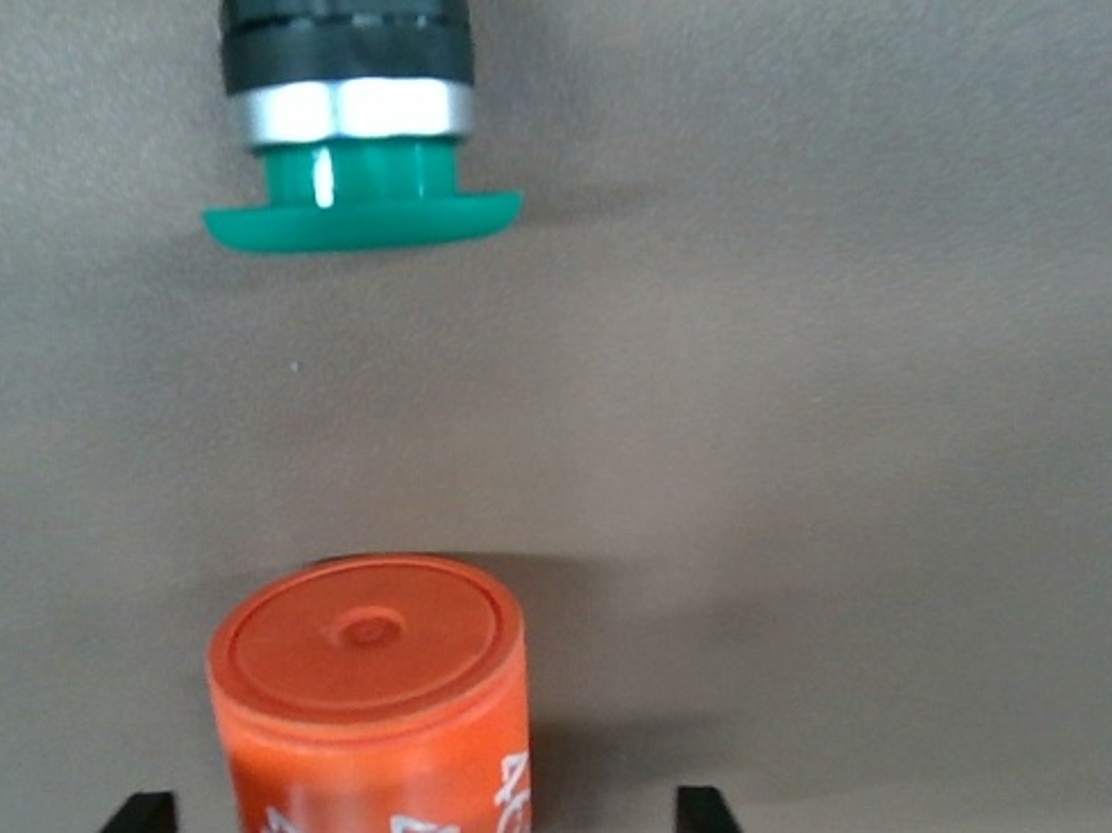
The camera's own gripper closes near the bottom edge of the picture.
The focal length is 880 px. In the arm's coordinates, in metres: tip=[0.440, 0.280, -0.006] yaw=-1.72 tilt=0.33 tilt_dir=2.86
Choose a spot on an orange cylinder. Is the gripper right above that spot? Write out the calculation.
Orange cylinder: pixel (371, 697)
Where the gripper would land: (432, 802)
Offset right in the image ≈ -0.003 m
Offset up in the image ≈ 0.049 m
Image right, in the arm's axes = (cos(yaw), sin(yaw)) = (cos(-1.72), sin(-1.72)) = (-0.149, -0.989)
Image up, in the arm's axes = (-sin(yaw), cos(yaw)) = (0.989, -0.149)
Move = offset right * image right + offset up * image up = -0.003 * (-0.149, -0.989) + 0.049 * (0.989, -0.149) = (0.049, -0.004) m
Target = tip + move = (0.440, 0.280) + (0.049, -0.004) = (0.489, 0.276) m
Distance to move = sqrt(0.049^2 + (-0.004)^2) = 0.049 m
Lined up (within 0.02 m)? 0.049 >= 0.02, so no
